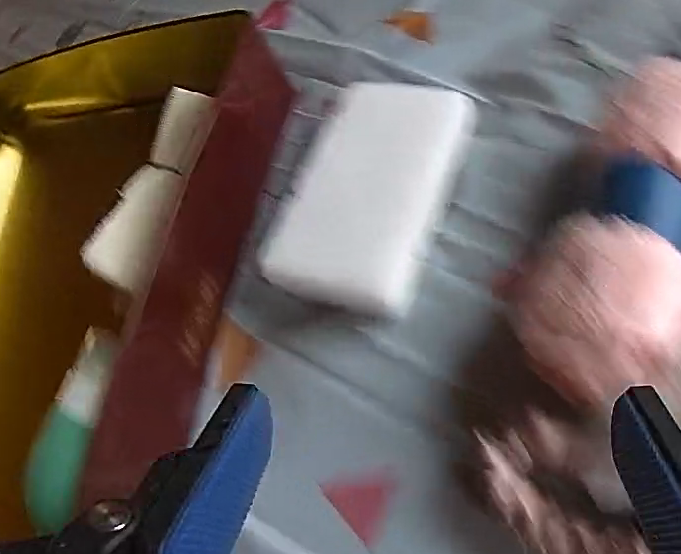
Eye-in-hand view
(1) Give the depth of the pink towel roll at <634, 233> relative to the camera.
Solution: 162 millimetres
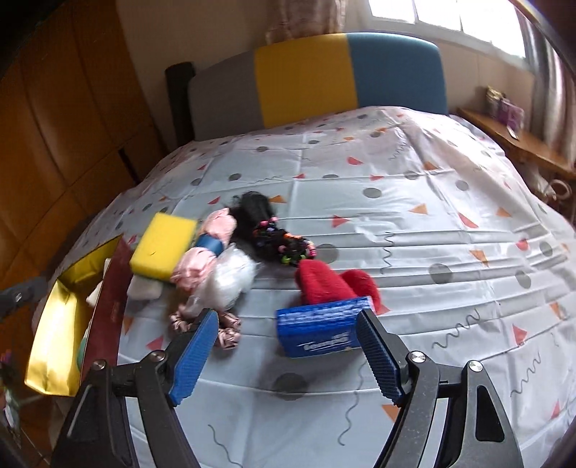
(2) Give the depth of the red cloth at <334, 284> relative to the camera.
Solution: 183 millimetres
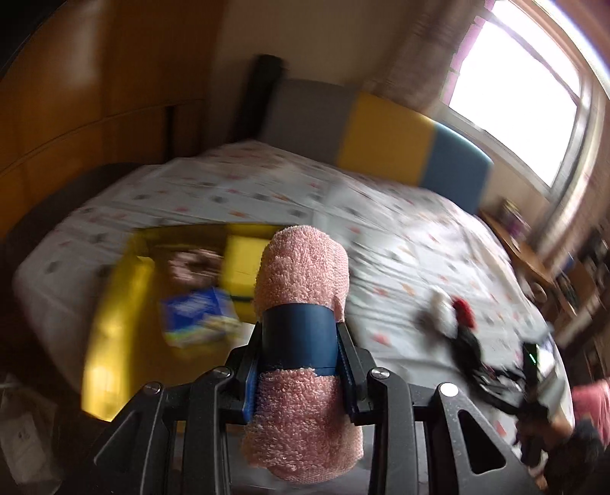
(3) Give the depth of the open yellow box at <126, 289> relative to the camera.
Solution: 253 millimetres
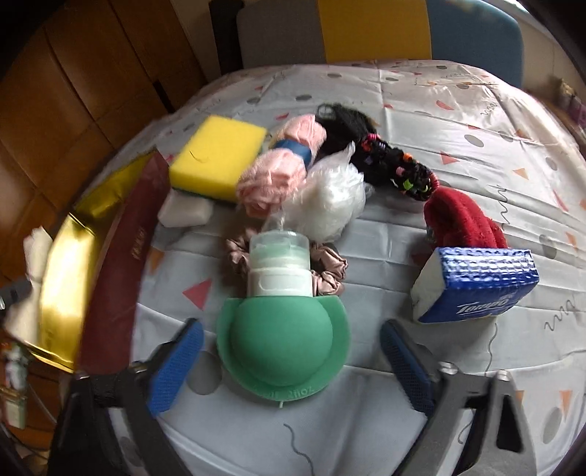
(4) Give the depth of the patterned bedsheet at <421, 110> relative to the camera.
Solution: 258 millimetres
